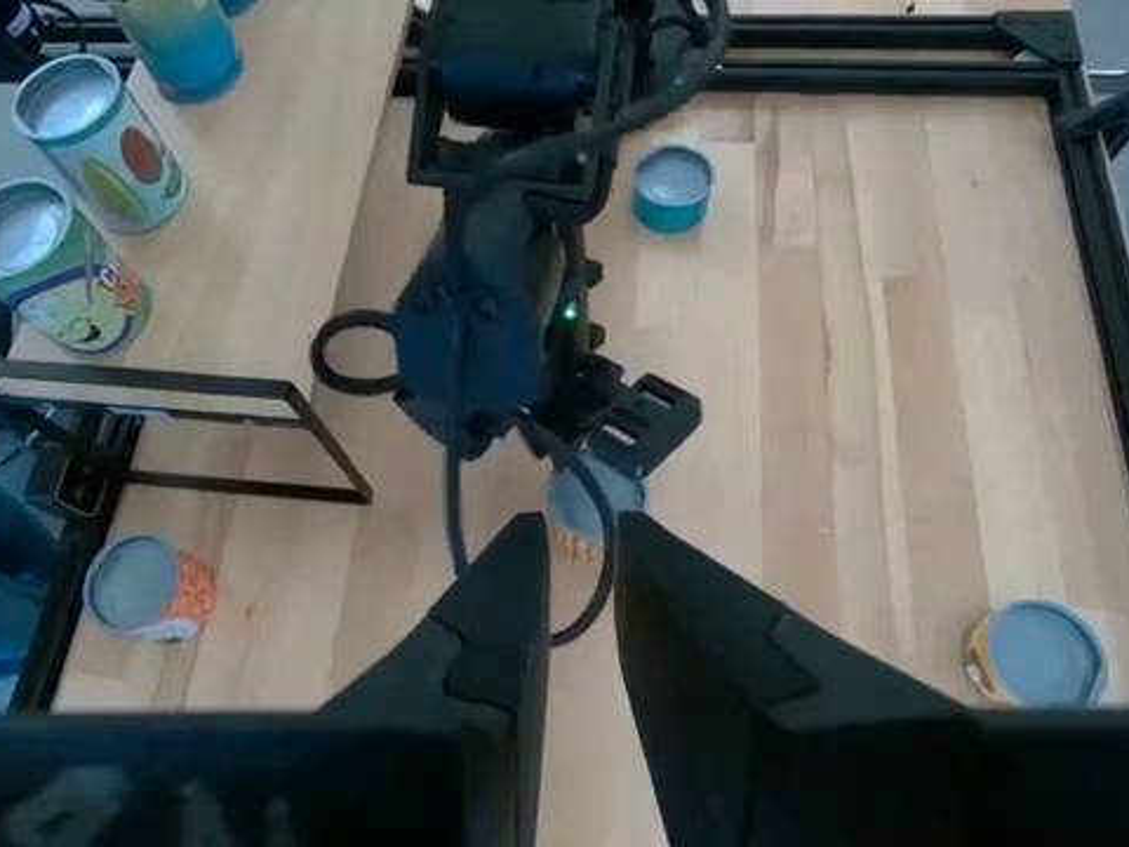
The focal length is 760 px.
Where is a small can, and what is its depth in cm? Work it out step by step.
Position in the image: (151, 587)
Opposite edges: (94, 563), (206, 618)
Span in pixels = √((206 − 94)² + (618 − 563)²) = 125 px
Actual span ≈ 8.1 cm
Depth = focal length × actual span ÷ span in pixels = 760 × 8.1 ÷ 125 = 49.2 cm
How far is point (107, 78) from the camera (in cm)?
43.4
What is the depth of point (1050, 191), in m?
0.606
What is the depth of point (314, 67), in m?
0.534
